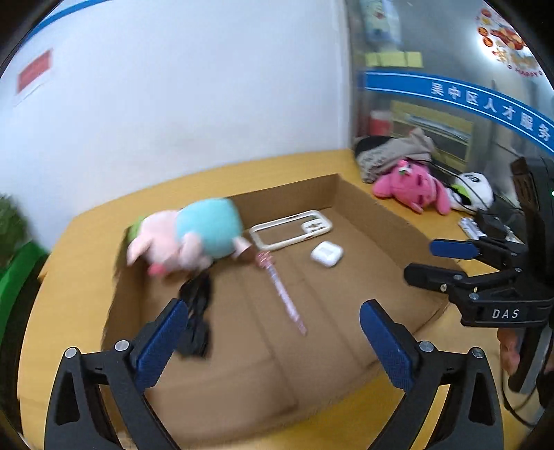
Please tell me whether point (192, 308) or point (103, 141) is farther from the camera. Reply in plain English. Point (103, 141) is farther.
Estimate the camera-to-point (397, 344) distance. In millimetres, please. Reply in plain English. About 67 millimetres.
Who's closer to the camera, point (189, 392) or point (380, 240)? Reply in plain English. Point (189, 392) is closer to the camera.
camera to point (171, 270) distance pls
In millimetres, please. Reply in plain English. Estimated at 291 millimetres.
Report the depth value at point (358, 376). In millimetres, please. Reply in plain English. Point (358, 376) sits about 190 millimetres away.
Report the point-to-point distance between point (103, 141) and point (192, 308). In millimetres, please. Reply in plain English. I'd say 751 millimetres.
